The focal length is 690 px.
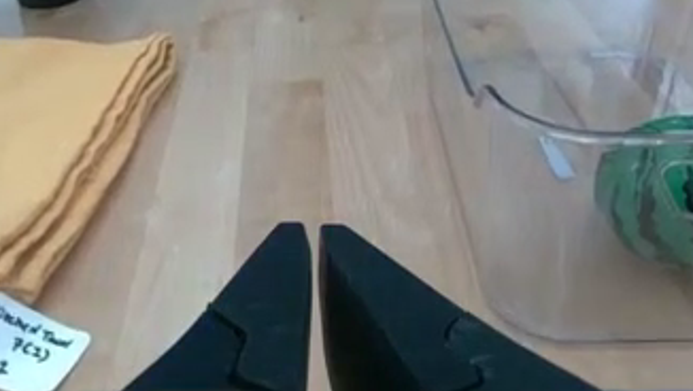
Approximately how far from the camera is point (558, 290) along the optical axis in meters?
0.308

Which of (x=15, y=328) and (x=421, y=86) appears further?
(x=421, y=86)

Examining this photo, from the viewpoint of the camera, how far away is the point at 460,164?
0.377 m

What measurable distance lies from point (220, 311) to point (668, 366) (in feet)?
0.822

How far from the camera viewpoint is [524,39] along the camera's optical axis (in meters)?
0.479

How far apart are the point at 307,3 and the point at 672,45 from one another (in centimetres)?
25.6

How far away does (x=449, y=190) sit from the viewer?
0.360 metres

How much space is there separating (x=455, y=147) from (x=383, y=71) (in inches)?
3.59

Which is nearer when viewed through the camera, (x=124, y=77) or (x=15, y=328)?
(x=15, y=328)

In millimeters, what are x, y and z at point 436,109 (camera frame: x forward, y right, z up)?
(417, 52, 52)

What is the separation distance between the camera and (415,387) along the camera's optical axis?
66 millimetres

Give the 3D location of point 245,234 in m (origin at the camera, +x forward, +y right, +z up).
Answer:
(0.336, -0.050, -0.019)

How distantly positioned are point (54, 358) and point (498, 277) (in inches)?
7.59

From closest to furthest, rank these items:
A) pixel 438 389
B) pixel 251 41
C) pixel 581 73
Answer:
1. pixel 438 389
2. pixel 581 73
3. pixel 251 41

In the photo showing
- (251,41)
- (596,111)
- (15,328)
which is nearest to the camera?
(15,328)

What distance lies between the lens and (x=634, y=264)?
31.8cm

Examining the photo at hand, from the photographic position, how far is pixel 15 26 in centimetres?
52.5

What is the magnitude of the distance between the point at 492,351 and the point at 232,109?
369mm

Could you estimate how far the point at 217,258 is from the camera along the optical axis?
0.324m

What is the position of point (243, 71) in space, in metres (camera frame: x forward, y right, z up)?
(0.456, -0.070, 0.084)

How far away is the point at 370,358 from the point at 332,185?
11.25 inches

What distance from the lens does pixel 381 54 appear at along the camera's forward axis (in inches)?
18.47

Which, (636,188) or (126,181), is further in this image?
(126,181)
